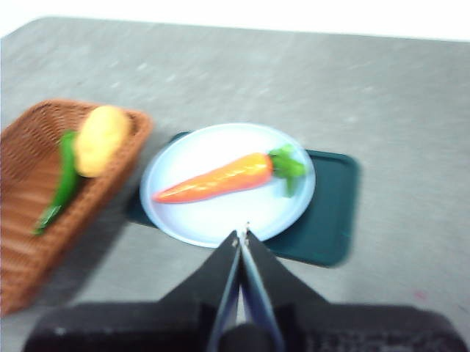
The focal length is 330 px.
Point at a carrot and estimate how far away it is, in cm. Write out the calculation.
Position in the image: (250, 171)
Opposite edges: (155, 200), (303, 167)
Apparent size = sqrt((303 - 155)^2 + (200 - 167)^2) = 152 px
Actual size ≈ 17.5 cm
Depth = focal length * actual size / apparent size = 330 * 17.5 / 152 = 38.0 cm
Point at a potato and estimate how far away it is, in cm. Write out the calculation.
Position in the image: (105, 130)
Opposite edges: (77, 170), (119, 109)
Apparent size = sqrt((119 - 77)^2 + (170 - 109)^2) = 74 px
Actual size ≈ 9.6 cm
Depth = focal length * actual size / apparent size = 330 * 9.6 / 74 = 42.8 cm
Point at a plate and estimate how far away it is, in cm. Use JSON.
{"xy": [203, 223], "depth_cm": 38.0}
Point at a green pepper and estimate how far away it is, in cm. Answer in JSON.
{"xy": [66, 190], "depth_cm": 39.0}
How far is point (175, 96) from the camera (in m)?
0.581
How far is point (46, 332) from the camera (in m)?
0.052
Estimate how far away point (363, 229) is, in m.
0.367
